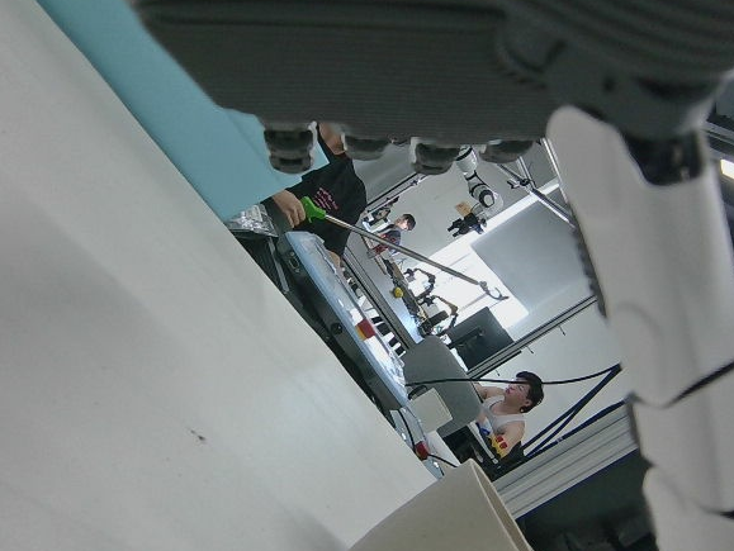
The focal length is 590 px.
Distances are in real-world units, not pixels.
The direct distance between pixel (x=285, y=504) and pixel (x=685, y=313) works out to 309 mm.
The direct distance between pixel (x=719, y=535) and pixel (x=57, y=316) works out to 248 mm.
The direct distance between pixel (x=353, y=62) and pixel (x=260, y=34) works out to 13 mm.
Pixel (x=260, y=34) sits 77 mm from the camera.
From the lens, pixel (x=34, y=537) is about 177 mm away.
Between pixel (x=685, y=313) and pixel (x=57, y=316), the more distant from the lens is pixel (x=57, y=316).
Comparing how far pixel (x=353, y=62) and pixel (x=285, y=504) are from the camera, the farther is pixel (x=285, y=504).
